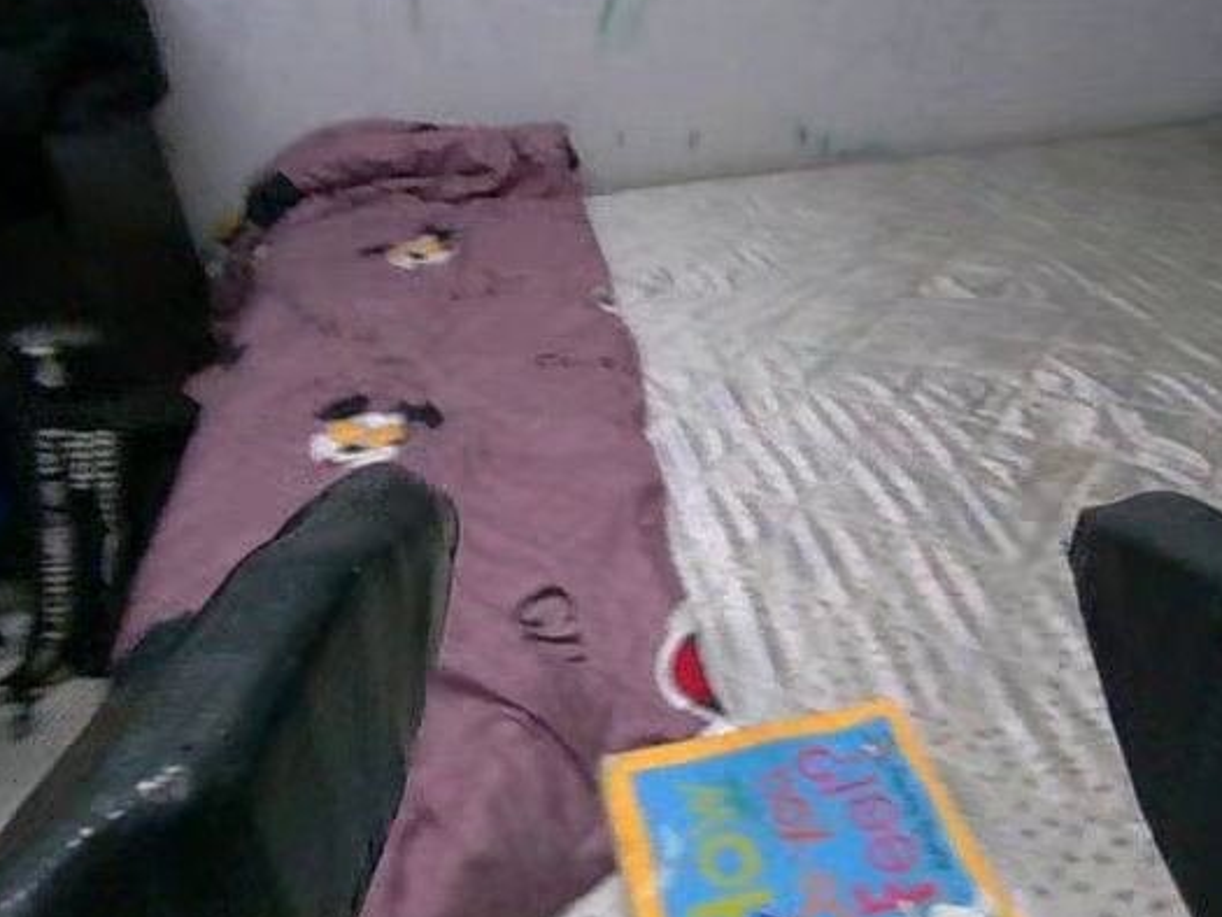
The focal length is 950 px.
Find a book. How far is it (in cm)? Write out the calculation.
Pixel: (808, 864)
Endpoints: (632, 913), (966, 829)
Apparent size = √((966 − 632)² + (913 − 829)²) = 344 px
Actual size ≈ 18.4 cm
Distance = focal length × actual size / apparent size = 950 × 18.4 / 344 = 50.8 cm
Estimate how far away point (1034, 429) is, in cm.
85.5
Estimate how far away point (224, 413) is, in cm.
94.2
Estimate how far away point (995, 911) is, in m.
0.474
